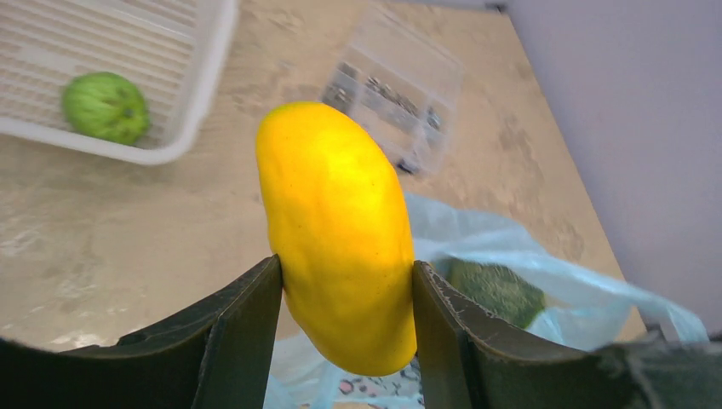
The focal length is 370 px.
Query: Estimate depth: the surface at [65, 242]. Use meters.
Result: ~0.355 meters
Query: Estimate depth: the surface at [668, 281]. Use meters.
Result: ~0.642 meters
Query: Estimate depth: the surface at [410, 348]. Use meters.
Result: ~0.149 meters
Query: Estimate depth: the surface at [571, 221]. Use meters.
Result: ~0.672 meters
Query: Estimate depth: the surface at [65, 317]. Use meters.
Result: ~0.338 meters
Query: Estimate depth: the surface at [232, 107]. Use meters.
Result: ~0.471 meters
